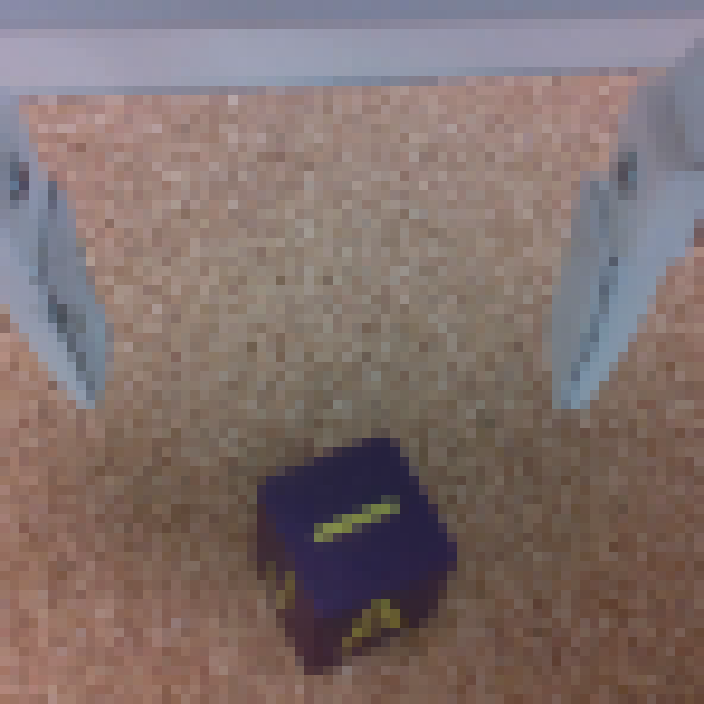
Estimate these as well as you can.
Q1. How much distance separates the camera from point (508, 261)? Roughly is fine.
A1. Roughly 12in.

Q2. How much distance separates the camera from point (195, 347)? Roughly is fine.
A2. Roughly 11in.

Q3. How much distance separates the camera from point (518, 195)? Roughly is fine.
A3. Roughly 13in.

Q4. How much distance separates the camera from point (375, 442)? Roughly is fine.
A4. Roughly 9in.

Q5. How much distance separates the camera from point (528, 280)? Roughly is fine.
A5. Roughly 12in.

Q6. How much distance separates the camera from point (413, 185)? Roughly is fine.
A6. Roughly 13in.

